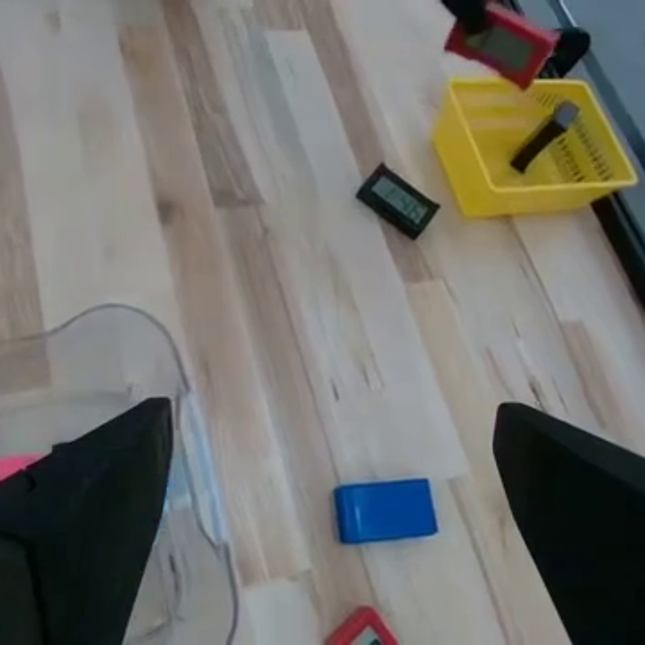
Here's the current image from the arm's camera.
| the blue block L/R of the gripper | right |
| forward gripper travel left to the blue block | 8.1 inches |
| Own-frame vertical gripper shift toward the blue block | down |
